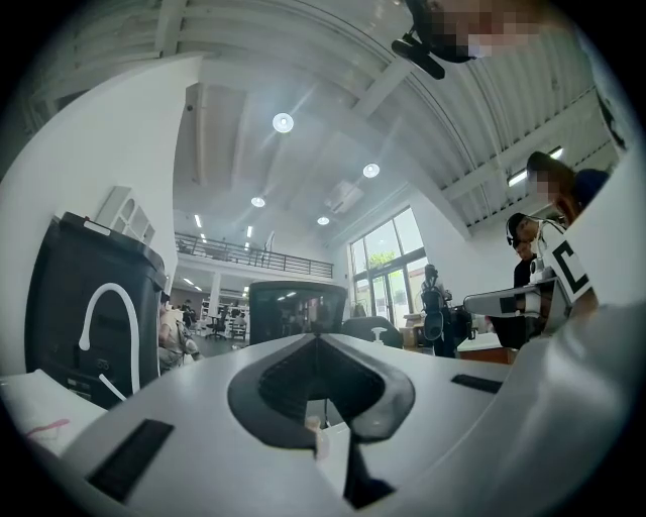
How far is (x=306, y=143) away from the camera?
411.8 centimetres

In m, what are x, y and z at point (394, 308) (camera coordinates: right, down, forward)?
(2.562, 1.744, 4.873)

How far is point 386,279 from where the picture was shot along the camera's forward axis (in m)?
5.41

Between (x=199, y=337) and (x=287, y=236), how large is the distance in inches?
218.01

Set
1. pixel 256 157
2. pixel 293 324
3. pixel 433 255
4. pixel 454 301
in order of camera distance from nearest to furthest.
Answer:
pixel 293 324 → pixel 454 301 → pixel 433 255 → pixel 256 157

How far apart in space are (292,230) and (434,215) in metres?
5.90

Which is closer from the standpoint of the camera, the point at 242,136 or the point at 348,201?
the point at 242,136

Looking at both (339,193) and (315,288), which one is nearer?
(315,288)

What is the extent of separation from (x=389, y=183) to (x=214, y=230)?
7.25 m

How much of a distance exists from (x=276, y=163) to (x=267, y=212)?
2301mm

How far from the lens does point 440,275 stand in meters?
3.41

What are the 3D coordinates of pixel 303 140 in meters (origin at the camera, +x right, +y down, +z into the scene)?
(-0.542, -3.668, 4.017)

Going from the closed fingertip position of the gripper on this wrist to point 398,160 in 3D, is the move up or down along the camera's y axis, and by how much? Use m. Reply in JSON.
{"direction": "up", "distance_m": 1.170}

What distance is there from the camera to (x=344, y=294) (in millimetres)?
742

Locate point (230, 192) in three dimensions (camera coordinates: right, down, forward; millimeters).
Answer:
(-3662, -2703, 5371)

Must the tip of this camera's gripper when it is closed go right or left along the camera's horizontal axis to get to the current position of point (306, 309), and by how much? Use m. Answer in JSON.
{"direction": "left", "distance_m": 0.077}

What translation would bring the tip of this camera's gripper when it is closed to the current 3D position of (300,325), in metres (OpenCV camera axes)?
(-0.108, 0.276, 0.596)

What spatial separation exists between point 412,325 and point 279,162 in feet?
21.70

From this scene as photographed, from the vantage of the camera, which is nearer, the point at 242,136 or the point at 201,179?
the point at 242,136

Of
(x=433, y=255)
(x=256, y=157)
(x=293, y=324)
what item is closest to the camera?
(x=293, y=324)

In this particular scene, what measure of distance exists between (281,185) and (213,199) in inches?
113.71

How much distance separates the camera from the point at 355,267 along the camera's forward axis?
685.8 centimetres

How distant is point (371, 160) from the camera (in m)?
4.51

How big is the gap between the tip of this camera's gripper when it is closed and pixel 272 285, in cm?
60.9

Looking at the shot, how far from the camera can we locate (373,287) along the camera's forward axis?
231.51 inches

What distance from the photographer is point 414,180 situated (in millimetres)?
1632

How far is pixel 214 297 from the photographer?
4.65 metres
